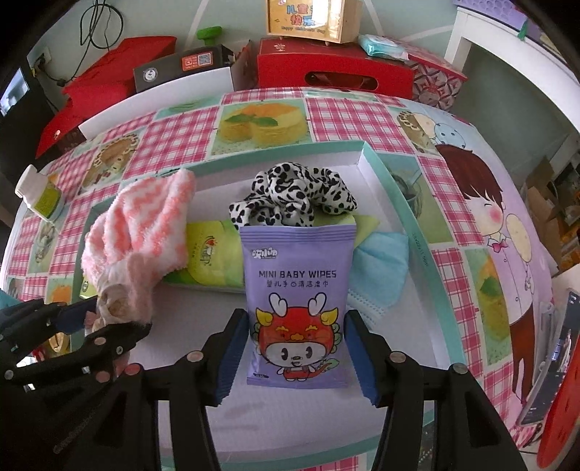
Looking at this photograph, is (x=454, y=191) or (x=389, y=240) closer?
(x=389, y=240)

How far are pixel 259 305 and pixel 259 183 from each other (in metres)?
0.073

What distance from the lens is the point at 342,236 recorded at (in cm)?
11.1

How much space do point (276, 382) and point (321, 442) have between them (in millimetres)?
59

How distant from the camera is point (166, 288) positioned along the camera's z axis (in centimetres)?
15.1

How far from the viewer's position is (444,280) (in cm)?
15.5

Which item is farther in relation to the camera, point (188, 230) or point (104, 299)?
point (188, 230)

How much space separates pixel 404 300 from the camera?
0.148m

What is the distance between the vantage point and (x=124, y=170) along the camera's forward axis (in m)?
0.212

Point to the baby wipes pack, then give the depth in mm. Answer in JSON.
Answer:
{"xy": [297, 300], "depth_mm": 110}

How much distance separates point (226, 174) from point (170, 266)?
103 mm

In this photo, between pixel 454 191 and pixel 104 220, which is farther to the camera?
pixel 454 191

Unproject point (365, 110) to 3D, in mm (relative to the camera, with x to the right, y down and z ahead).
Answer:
(98, -200, 249)

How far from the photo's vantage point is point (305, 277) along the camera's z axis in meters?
0.111

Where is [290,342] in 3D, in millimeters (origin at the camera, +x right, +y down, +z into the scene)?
(-2, 45, 109)

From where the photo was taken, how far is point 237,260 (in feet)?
0.419

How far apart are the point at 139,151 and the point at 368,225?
0.979 ft

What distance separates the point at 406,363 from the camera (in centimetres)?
7.0
